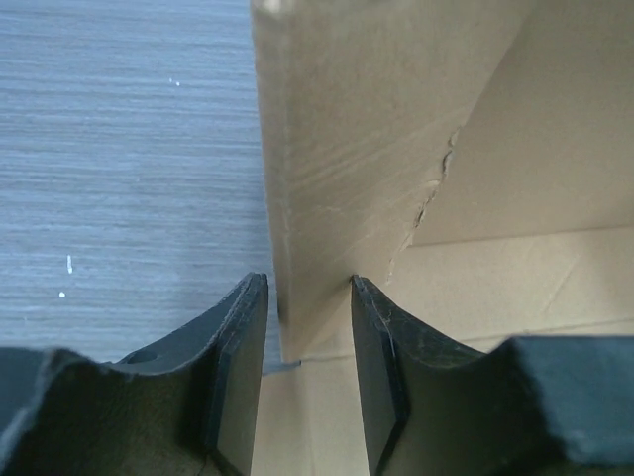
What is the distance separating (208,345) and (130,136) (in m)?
0.22

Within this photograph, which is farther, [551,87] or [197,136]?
[197,136]

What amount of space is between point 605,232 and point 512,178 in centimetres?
11.7

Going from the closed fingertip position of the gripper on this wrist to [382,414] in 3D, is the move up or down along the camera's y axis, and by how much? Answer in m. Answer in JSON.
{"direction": "down", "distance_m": 0.021}

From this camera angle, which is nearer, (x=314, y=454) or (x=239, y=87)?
(x=314, y=454)

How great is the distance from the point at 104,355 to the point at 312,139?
0.571 ft

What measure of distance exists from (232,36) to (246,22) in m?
0.02

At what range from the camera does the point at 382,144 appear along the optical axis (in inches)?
4.10

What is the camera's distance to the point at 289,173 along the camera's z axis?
9.4 cm

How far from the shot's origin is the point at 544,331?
21.7 centimetres

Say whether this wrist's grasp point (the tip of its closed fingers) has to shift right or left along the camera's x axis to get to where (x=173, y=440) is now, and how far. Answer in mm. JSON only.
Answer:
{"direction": "left", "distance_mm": 18}

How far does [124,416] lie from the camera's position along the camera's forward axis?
0.147ft

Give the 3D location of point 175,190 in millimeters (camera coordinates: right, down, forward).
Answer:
(-88, -30, 240)

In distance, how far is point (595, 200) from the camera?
210mm

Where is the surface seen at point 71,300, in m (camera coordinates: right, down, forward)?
(-0.133, 0.033, 0.208)

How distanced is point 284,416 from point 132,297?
0.10 m

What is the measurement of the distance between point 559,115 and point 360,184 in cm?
9.2

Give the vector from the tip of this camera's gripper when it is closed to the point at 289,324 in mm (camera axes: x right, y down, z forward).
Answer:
(-8, 17, 13)

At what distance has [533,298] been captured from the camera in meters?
0.23

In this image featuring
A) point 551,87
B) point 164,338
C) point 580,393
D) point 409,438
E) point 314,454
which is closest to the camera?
point 580,393

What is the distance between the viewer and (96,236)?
225mm

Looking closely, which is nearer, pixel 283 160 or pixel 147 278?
pixel 283 160

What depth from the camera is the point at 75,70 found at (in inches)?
10.86

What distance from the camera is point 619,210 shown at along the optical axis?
0.740 feet

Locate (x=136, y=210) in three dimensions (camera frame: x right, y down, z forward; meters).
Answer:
(-0.109, -0.018, 0.233)

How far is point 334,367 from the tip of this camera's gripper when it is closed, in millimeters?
72

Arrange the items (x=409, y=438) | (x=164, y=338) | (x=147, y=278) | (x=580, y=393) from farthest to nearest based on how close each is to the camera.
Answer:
(x=147, y=278) → (x=164, y=338) → (x=409, y=438) → (x=580, y=393)
